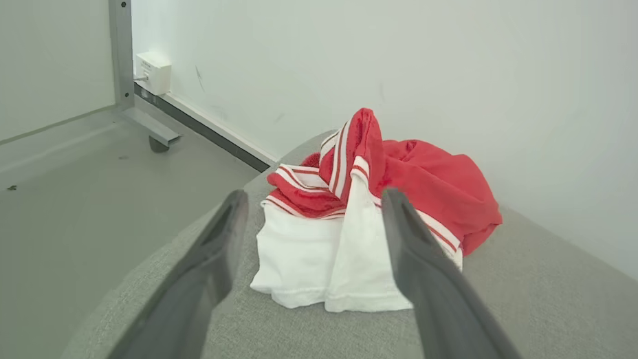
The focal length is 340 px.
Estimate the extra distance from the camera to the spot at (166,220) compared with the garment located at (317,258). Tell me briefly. Something like 46.5 cm.
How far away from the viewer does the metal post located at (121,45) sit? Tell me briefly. Maybe 74.2 cm.
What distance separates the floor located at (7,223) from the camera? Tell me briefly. The depth is 62.5 cm.
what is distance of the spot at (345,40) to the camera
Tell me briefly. It's about 68.0 cm away.
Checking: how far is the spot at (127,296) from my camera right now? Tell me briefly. Somewhere near 27.8 cm.
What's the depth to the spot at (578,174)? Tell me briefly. Approximately 59.2 cm.
